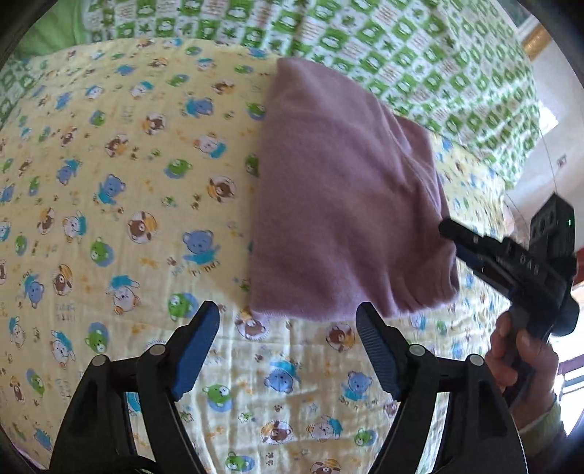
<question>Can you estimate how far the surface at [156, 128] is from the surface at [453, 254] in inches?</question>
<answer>14</answer>
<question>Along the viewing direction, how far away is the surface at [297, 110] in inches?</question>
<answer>8</answer>
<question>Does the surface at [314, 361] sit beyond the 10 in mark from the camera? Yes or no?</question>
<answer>no</answer>
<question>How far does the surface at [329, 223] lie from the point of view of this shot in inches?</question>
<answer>8</answer>
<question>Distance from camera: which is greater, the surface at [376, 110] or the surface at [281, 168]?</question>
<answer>surface at [376, 110]</answer>
